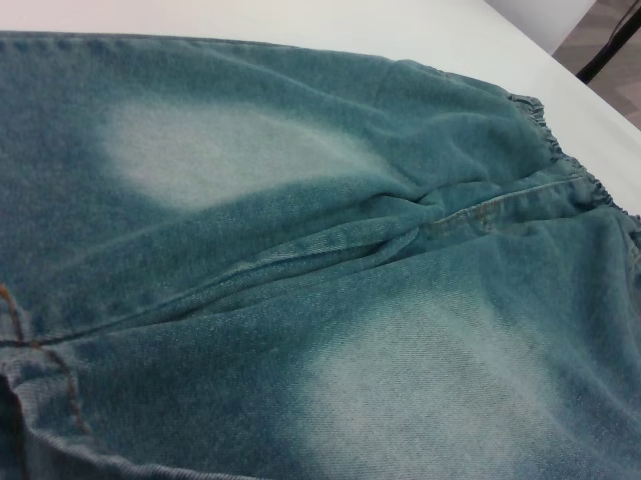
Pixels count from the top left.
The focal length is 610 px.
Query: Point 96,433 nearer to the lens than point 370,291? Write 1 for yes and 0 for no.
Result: 1
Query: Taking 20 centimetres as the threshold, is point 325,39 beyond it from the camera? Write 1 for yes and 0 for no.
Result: 1
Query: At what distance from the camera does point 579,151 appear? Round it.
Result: 59 centimetres
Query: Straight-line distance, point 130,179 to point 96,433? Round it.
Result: 12 centimetres
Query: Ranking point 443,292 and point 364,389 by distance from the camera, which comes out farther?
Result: point 443,292
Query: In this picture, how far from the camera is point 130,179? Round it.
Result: 27 centimetres
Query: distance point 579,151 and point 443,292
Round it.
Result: 36 centimetres
